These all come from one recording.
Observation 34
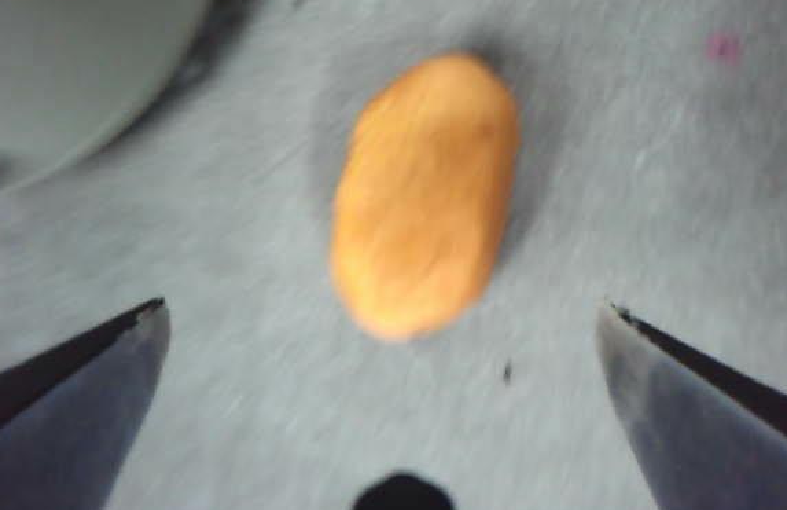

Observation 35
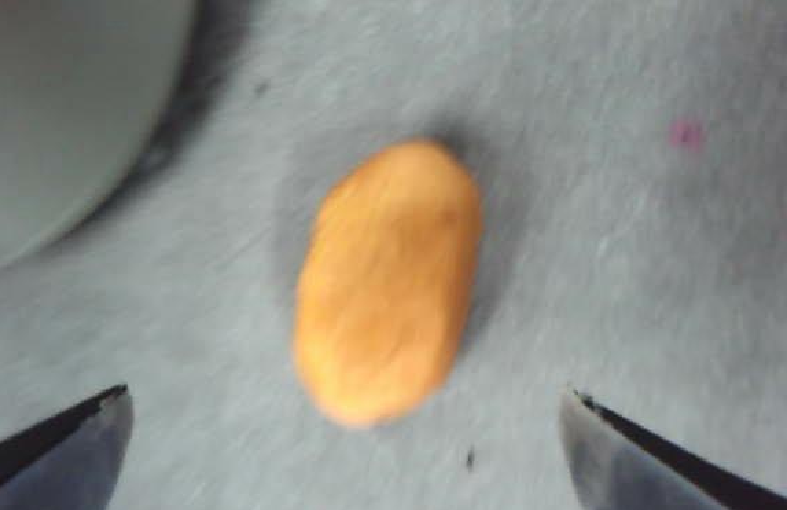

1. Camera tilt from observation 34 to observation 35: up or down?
Up.
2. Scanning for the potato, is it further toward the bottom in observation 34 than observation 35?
No.
